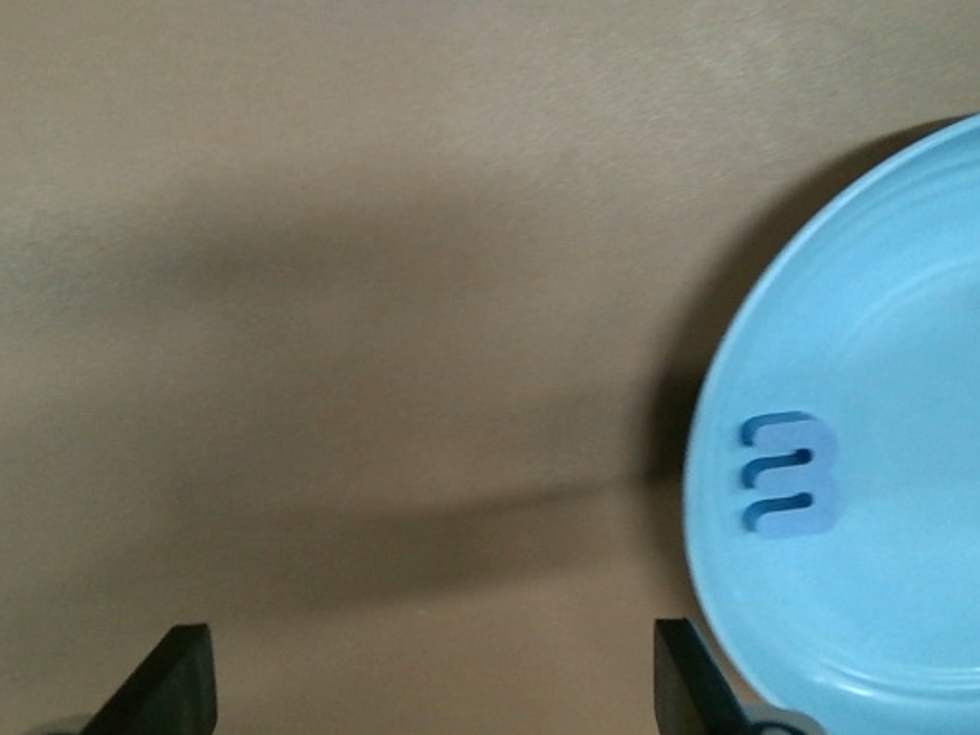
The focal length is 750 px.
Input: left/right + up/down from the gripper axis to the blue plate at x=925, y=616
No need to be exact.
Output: Right: 15 cm, down: 3 cm.
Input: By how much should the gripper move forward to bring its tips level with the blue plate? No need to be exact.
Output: 6 cm.
